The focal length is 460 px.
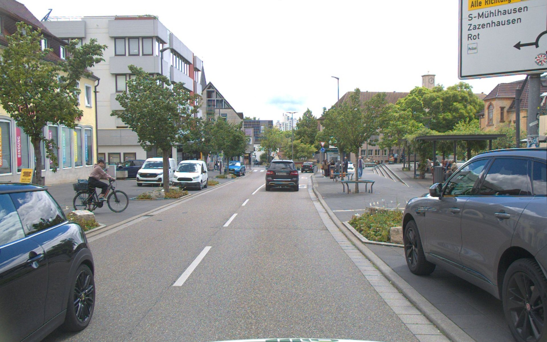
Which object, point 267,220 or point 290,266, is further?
point 267,220

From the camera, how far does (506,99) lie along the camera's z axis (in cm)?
6703

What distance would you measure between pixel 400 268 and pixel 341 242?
8.68 feet

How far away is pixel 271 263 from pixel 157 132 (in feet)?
49.8

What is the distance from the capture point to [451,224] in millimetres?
5323

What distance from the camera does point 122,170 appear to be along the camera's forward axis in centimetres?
3708

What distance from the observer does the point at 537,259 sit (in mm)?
3776

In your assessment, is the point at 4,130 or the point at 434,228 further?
the point at 4,130

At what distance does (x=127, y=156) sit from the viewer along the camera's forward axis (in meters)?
45.0

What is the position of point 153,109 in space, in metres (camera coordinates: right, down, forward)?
(-5.56, -2.51, 20.51)

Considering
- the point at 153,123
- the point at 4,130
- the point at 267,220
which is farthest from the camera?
the point at 4,130

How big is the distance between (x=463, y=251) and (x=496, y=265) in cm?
69

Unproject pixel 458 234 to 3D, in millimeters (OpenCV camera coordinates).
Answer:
(2087, 724, 5311)

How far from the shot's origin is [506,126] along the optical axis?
67.2 meters

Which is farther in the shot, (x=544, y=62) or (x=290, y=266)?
(x=544, y=62)

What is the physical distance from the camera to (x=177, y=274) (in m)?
6.64

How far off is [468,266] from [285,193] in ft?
61.6

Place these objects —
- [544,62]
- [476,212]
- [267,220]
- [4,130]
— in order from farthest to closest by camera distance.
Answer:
[4,130] → [267,220] → [544,62] → [476,212]

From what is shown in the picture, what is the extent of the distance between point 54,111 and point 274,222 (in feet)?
19.6

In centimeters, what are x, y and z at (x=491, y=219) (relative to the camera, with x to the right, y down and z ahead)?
(205, 47, 442)

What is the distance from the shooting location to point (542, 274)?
11.9 ft

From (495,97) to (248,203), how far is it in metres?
59.4

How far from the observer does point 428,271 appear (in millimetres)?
6448
